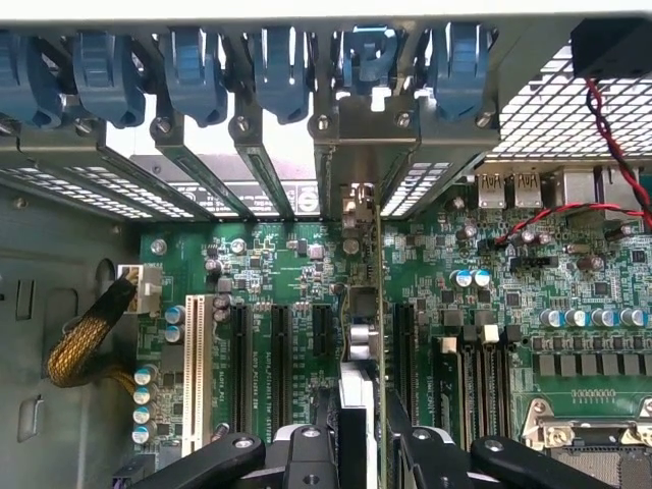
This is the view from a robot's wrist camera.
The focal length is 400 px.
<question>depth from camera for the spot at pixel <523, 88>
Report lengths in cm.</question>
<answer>About 11.5 cm.</answer>
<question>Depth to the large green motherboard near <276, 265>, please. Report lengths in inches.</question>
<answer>About 8.2 in.</answer>
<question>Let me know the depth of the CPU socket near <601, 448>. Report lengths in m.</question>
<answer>About 0.195 m.</answer>
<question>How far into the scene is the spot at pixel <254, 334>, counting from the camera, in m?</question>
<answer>About 0.205 m.</answer>
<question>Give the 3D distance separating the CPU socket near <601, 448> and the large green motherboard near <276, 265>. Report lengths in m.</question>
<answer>About 0.185 m.</answer>
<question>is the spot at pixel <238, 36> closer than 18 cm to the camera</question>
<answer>Yep.</answer>
